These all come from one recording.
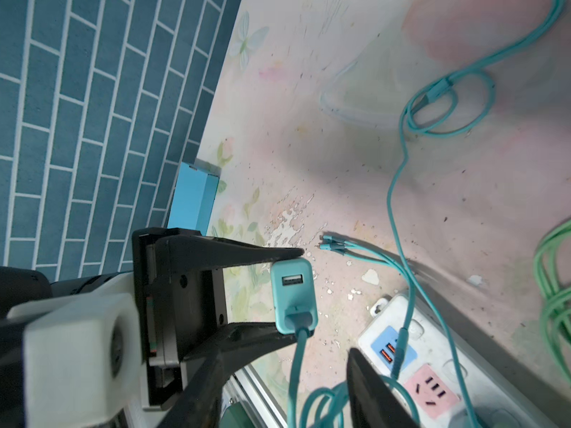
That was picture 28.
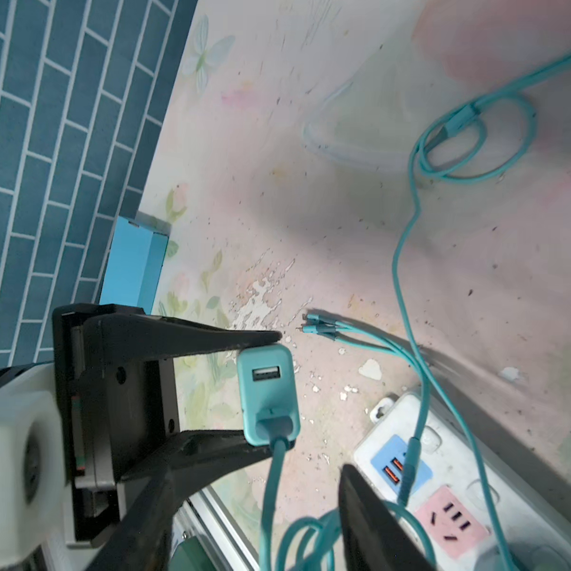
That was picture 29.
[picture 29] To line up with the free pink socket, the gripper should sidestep right.
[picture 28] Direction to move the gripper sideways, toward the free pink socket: right.
